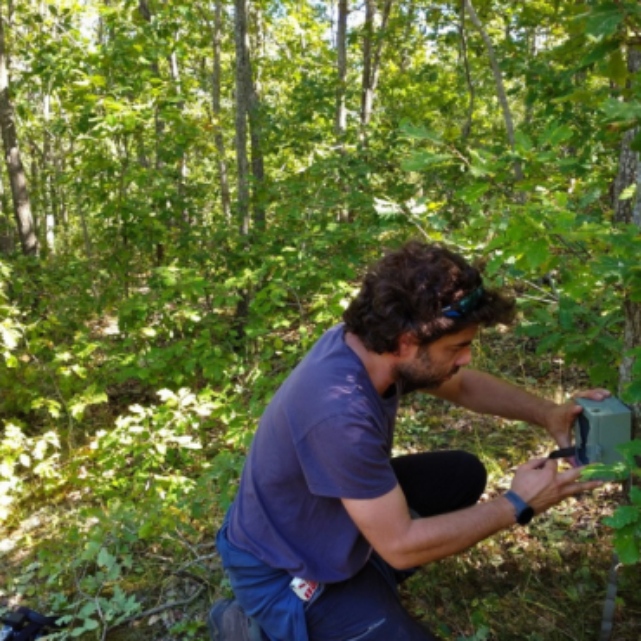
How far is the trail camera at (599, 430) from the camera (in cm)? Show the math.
Endpoints: (610, 395), (610, 464)
Physical size ≈ 22.3 cm
Size in the image = 464 − 395 = 69 px
Focal length ≈ 620 px
Distance from the camera = focal length × physical size / size in the image = 620 × 22.3 / 69 = 200.4 cm
